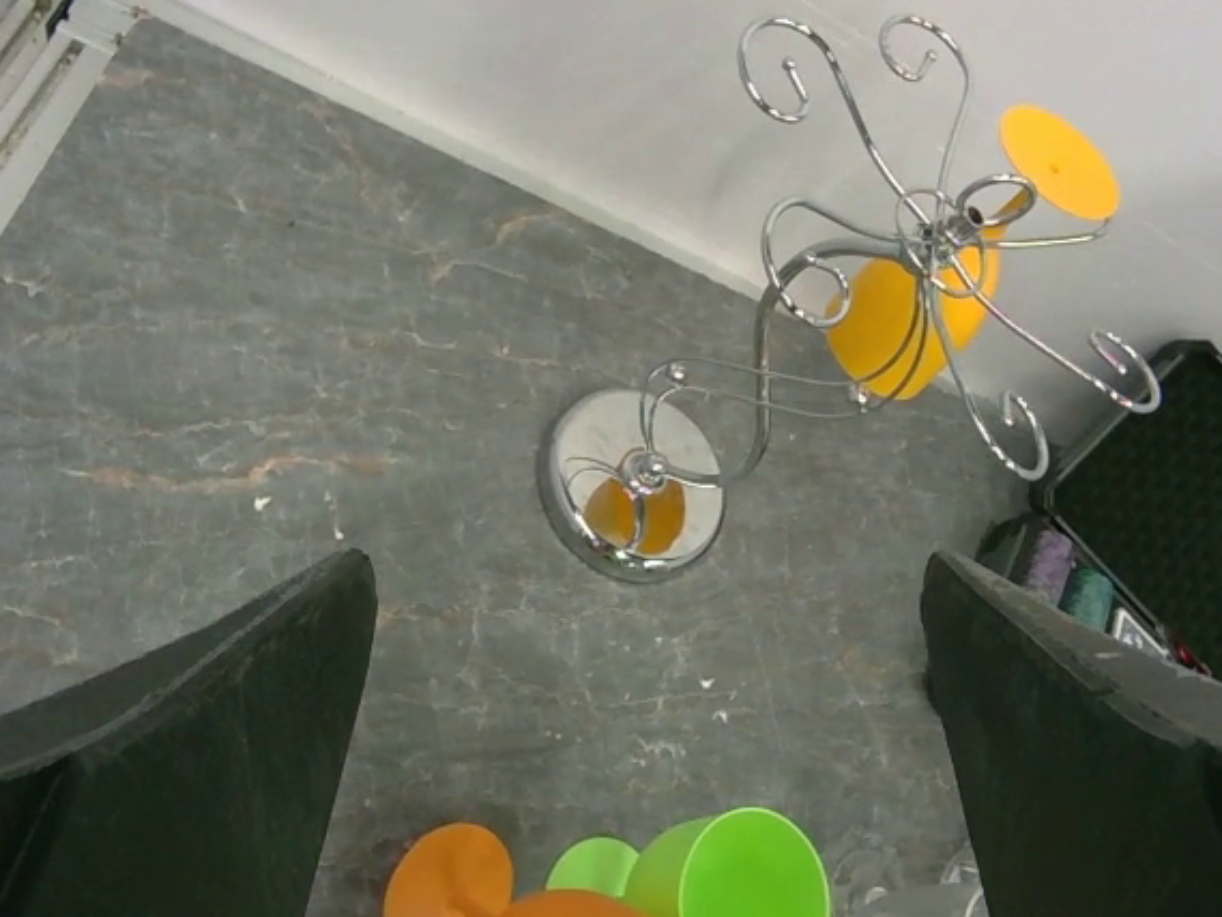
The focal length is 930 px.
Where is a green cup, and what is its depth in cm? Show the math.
Location: (729, 877)
Edge pixels: (626, 890), (827, 890)
Span in the image = 827 - 626 = 201 px
Actual span ≈ 9.7 cm
Distance = focal length × actual span / span in the image = 930 × 9.7 / 201 = 44.9 cm
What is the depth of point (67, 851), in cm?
7.1
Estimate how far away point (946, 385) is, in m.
0.914
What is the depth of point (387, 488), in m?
0.591
